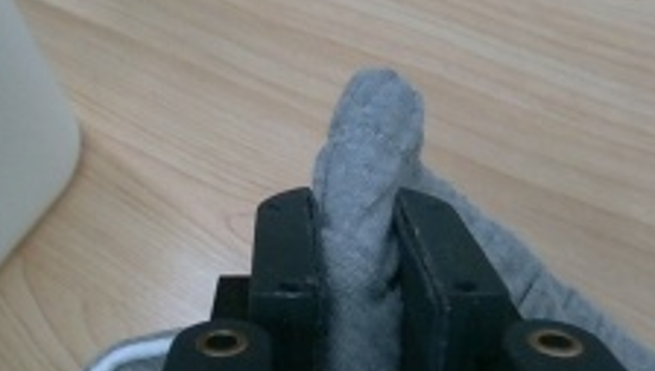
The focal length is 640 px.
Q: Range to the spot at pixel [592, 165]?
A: The camera is 22.5 cm from the spot at pixel [592, 165].
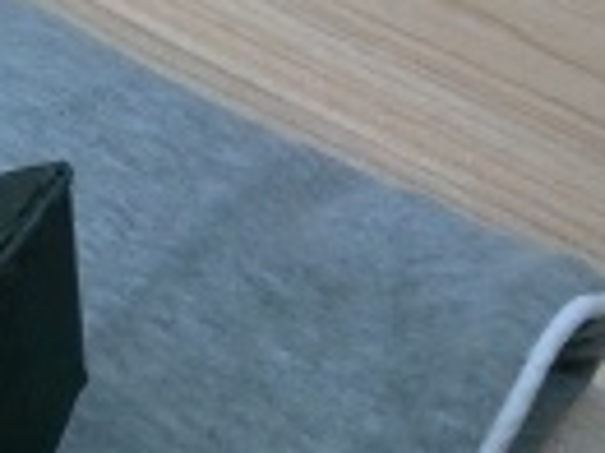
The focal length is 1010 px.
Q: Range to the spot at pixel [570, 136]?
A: The camera is 16.3 cm from the spot at pixel [570, 136].
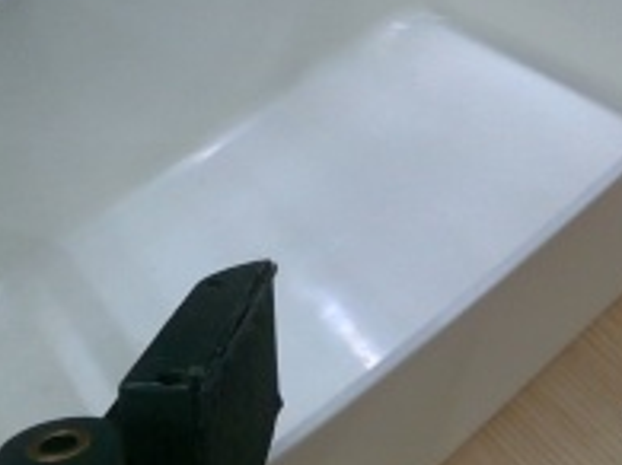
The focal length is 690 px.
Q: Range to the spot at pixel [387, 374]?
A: The camera is 12.0 cm from the spot at pixel [387, 374].
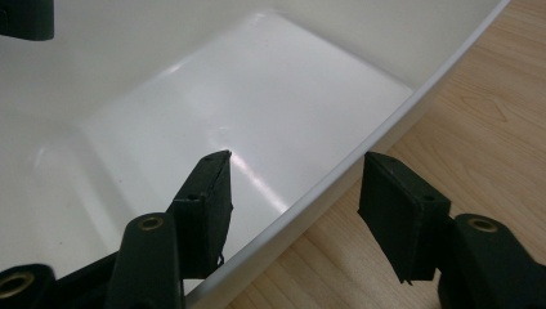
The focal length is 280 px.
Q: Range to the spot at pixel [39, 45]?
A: The camera is 18.1 cm from the spot at pixel [39, 45].
